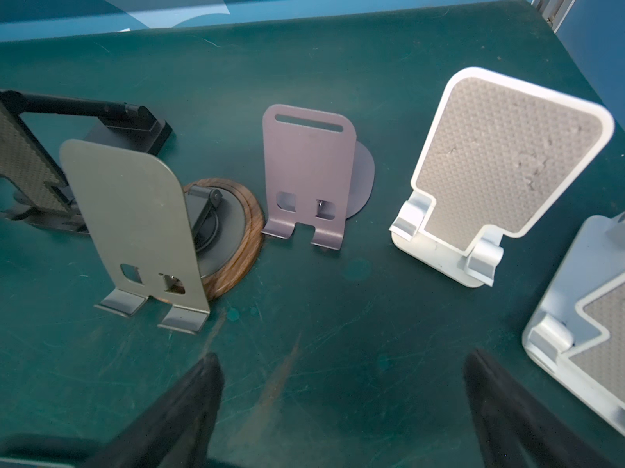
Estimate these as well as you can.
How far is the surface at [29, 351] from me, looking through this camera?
186mm
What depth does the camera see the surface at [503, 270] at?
169mm
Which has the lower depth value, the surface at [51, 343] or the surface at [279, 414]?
the surface at [279, 414]
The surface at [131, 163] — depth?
130mm
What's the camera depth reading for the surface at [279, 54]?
303mm
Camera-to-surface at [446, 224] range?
155mm
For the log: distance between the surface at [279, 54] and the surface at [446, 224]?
268mm
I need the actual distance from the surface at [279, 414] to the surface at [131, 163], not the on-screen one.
143mm
